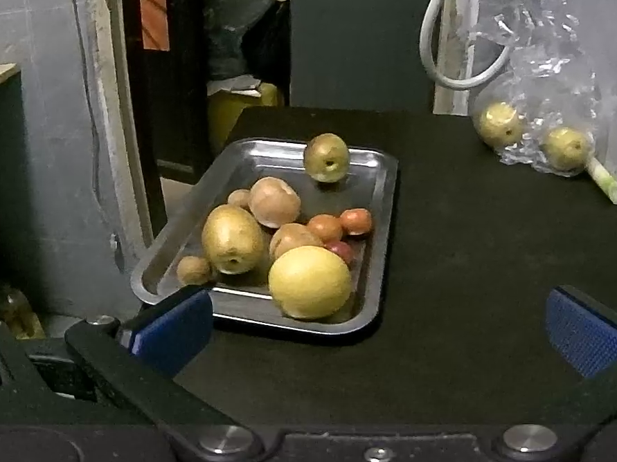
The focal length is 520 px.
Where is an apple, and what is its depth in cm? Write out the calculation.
Pixel: (327, 158)
Endpoints: (324, 184), (329, 133)
Span in the image = sqrt((329 - 324)^2 + (184 - 133)^2) = 51 px
Real span: about 5.6 cm
Distance from the camera = focal length * real span / span in the image = 520 * 5.6 / 51 = 57.1 cm
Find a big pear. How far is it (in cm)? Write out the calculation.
Pixel: (233, 239)
Endpoints: (208, 216), (256, 264)
Span in the image = sqrt((256 - 208)^2 + (264 - 216)^2) = 68 px
Real span: about 5.8 cm
Distance from the camera = focal length * real span / span in the image = 520 * 5.8 / 68 = 44.4 cm
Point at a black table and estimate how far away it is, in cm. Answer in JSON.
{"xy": [478, 243], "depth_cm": 49.9}
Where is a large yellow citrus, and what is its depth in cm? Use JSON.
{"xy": [309, 282], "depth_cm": 37.0}
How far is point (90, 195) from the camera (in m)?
1.125
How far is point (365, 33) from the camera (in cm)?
139.5
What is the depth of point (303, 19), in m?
1.369
